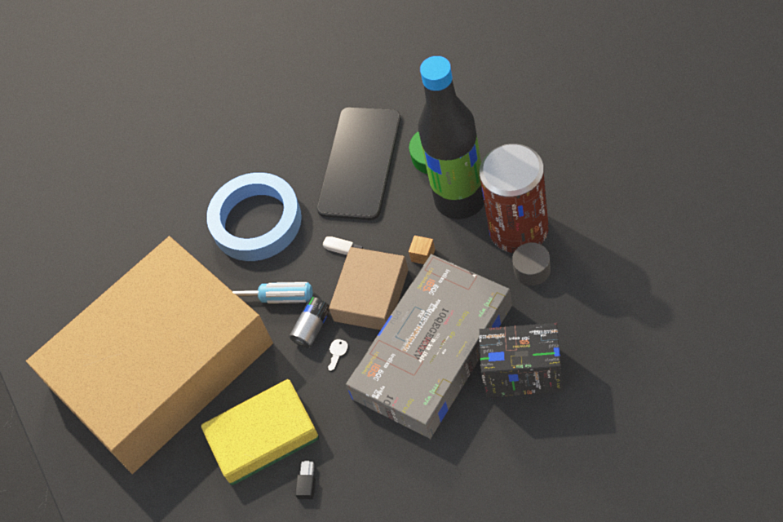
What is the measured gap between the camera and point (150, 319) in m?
1.356

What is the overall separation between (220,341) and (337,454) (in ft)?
0.555

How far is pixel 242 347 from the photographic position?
135.2 centimetres

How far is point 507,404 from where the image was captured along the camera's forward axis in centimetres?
131.4

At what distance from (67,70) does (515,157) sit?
653 mm

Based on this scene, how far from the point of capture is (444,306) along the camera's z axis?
4.400 ft

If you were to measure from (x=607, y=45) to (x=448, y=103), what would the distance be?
0.336 meters

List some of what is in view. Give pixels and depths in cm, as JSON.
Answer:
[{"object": "screwdriver", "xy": [280, 293], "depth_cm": 140.0}, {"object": "sponge", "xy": [259, 432], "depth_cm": 131.0}]

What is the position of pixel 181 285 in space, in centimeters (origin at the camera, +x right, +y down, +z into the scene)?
(-22.6, 2.6, 137.2)

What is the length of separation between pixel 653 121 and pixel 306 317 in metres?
0.462

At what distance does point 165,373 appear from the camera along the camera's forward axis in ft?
4.328

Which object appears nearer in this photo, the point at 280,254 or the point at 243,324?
the point at 243,324

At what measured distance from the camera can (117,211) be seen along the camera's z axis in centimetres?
151.9

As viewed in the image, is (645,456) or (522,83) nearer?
(645,456)

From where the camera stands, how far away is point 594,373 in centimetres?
131.6

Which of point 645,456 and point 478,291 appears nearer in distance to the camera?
point 645,456

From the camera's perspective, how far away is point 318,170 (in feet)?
4.937

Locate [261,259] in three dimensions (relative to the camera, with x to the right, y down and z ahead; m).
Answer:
(-0.148, -0.001, 1.452)
